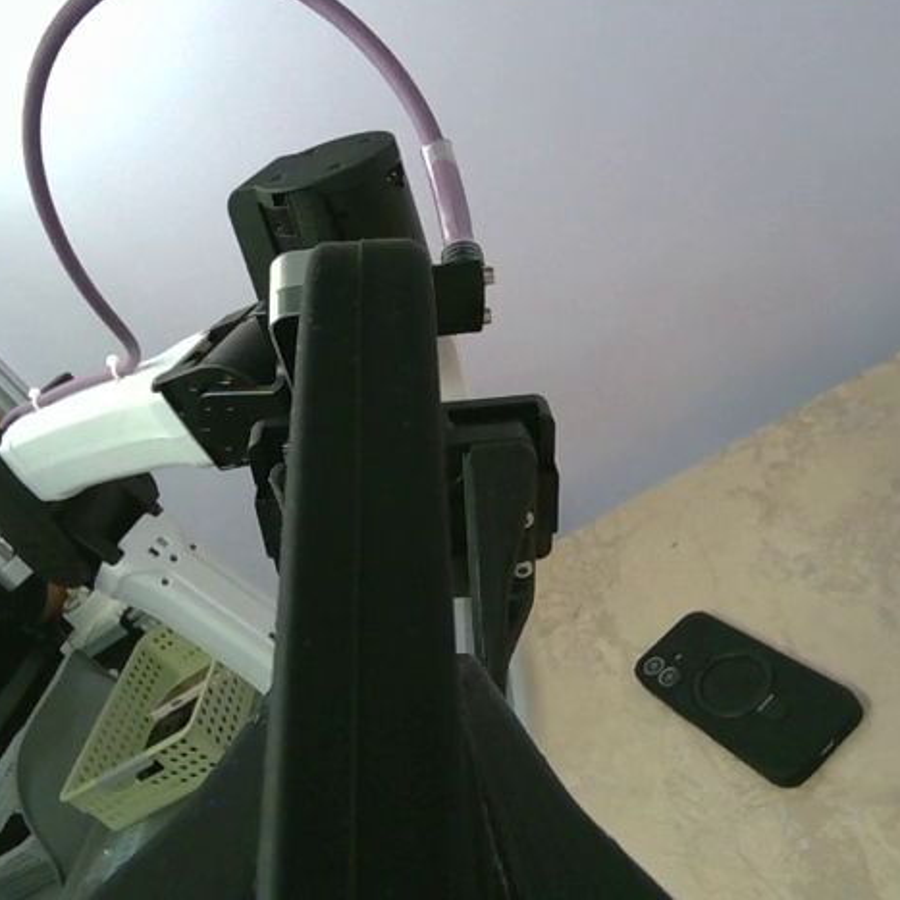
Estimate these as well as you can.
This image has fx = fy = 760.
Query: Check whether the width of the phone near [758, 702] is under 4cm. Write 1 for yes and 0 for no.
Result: 0
